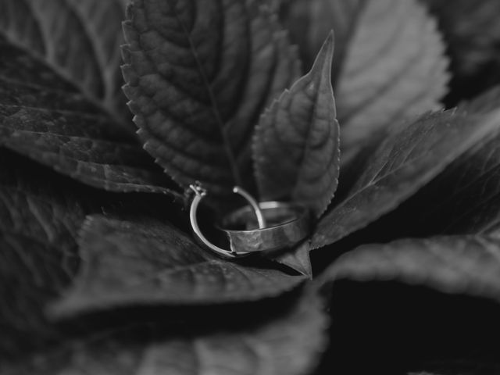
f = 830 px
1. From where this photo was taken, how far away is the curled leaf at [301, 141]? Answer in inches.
8.4 in
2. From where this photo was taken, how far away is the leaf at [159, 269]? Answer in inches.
6.9 in
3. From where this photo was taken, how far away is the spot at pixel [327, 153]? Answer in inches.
8.2 in
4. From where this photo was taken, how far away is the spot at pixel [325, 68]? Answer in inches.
7.7 in
